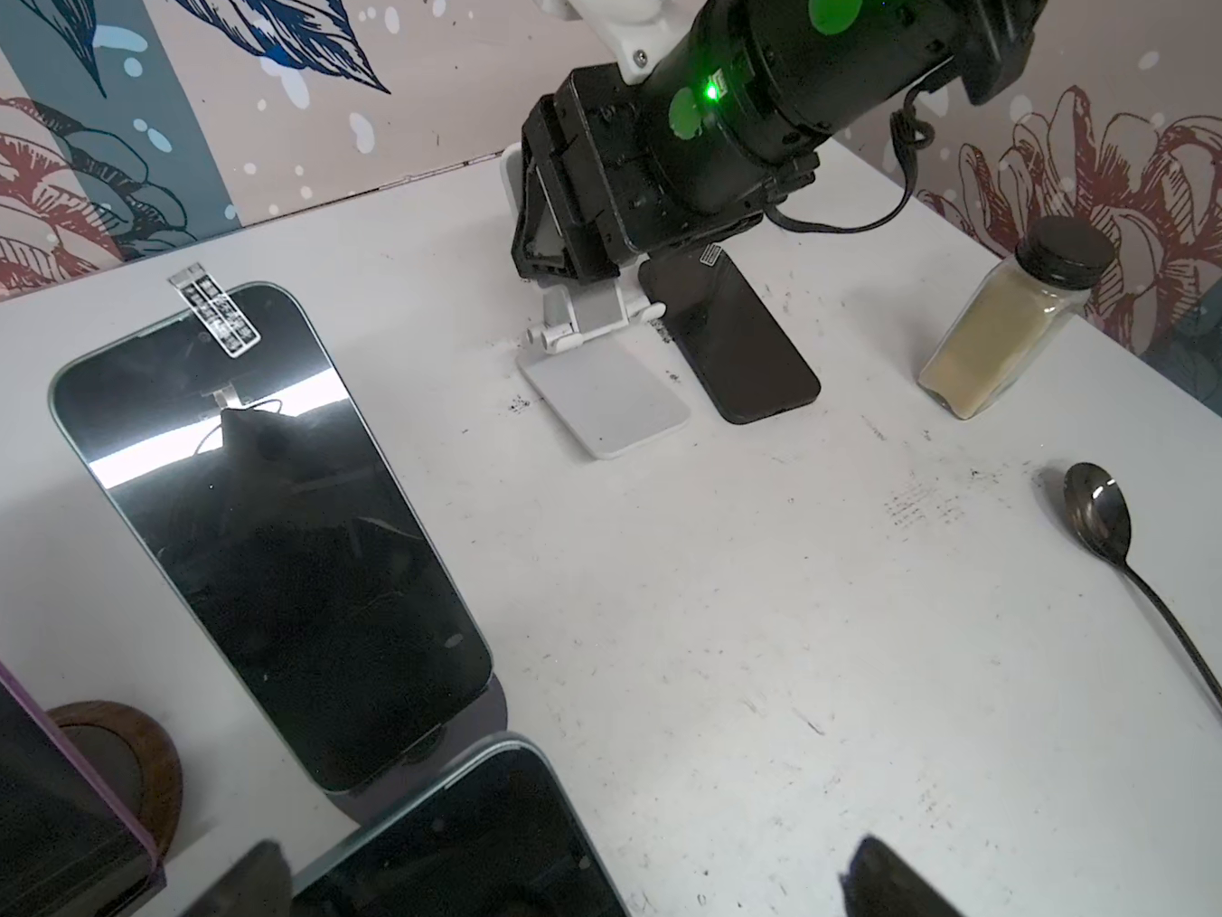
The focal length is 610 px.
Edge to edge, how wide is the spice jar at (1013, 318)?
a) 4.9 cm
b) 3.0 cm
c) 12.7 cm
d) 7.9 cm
a) 4.9 cm
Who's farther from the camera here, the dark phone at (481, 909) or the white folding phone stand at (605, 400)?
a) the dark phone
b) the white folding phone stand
b) the white folding phone stand
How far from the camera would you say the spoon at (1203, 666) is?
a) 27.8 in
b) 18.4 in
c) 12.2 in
c) 12.2 in
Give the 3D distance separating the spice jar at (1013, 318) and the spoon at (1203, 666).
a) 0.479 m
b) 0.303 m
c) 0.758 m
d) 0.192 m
d) 0.192 m
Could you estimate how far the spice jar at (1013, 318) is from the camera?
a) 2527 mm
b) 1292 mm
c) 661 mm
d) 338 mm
d) 338 mm
